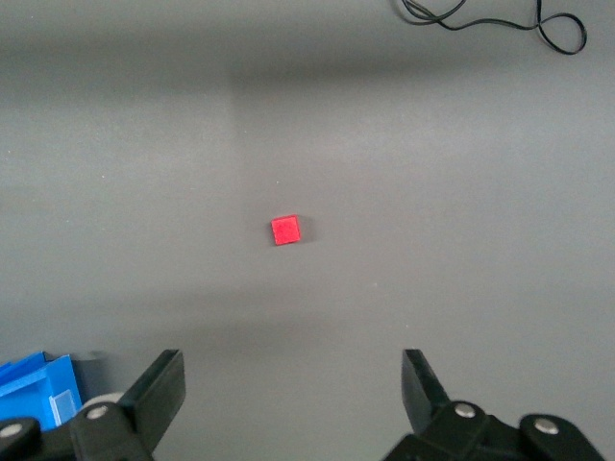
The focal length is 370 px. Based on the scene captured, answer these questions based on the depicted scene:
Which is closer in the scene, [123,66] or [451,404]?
[451,404]

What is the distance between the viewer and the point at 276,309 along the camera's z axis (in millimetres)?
597

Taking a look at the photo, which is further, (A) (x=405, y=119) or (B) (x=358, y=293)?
(B) (x=358, y=293)

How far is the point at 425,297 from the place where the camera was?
23.33 inches

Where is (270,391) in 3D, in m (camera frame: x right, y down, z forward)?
(-0.066, 0.265, 0.616)

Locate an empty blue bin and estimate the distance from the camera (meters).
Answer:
(34,385), 0.554 meters

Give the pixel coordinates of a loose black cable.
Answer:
[500, 21]

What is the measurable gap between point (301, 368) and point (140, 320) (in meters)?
0.273

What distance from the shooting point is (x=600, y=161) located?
562 millimetres

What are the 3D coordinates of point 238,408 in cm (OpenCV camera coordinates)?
(-11.9, 29.7, 62.1)

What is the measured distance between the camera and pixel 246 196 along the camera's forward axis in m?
0.574

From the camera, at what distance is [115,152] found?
566 millimetres

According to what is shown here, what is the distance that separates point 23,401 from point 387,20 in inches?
31.47

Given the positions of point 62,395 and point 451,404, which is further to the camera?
point 62,395

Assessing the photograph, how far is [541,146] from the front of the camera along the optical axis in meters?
0.560

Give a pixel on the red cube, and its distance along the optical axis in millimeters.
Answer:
(285,230), 560 millimeters

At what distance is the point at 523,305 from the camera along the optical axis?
59.3 centimetres

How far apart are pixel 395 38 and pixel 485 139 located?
202 mm

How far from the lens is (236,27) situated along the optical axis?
54.2cm

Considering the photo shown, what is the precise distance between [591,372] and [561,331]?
0.291ft
